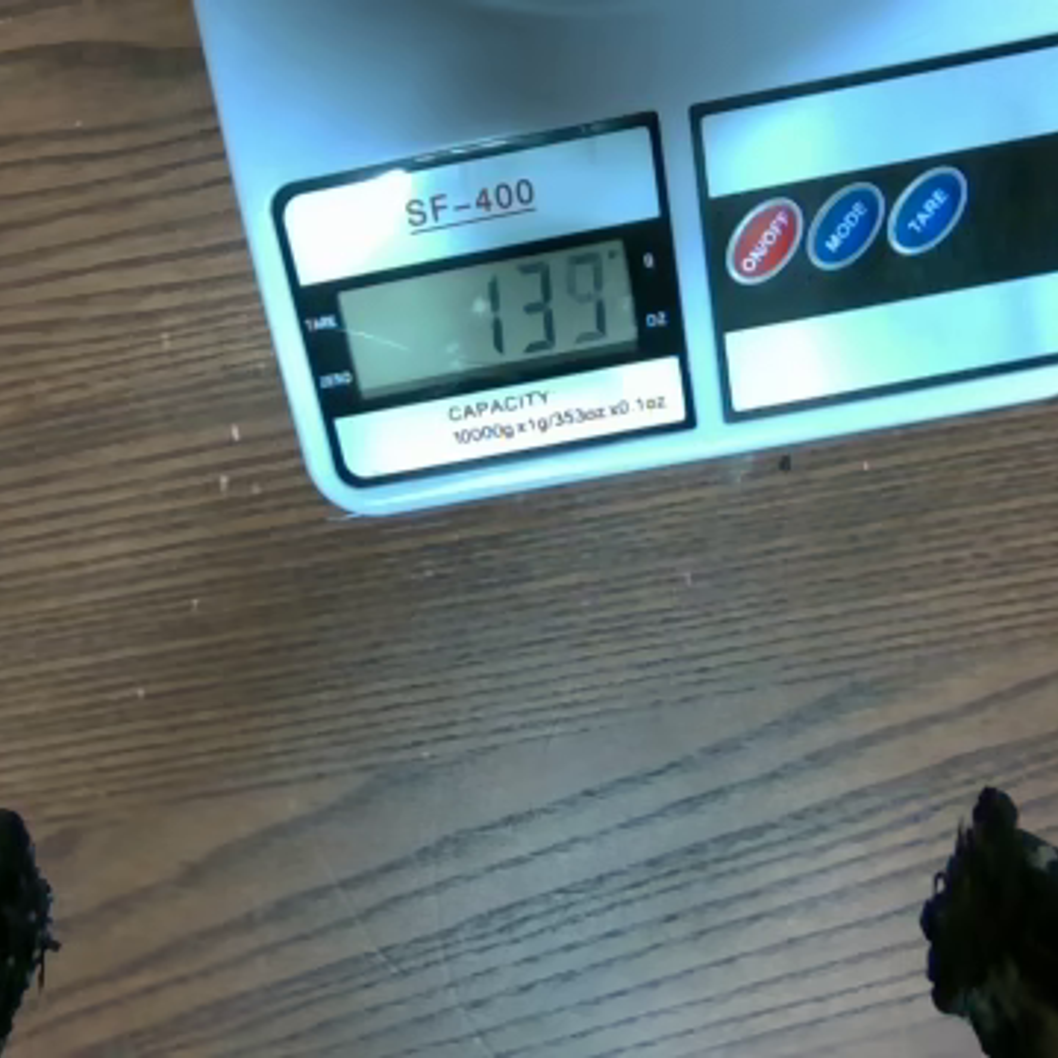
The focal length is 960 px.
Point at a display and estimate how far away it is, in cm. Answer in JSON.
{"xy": [468, 321], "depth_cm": 17.3}
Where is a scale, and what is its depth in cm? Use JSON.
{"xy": [659, 233], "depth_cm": 16.8}
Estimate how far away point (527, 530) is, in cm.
20.0
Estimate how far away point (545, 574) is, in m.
0.20
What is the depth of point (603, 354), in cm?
17.5
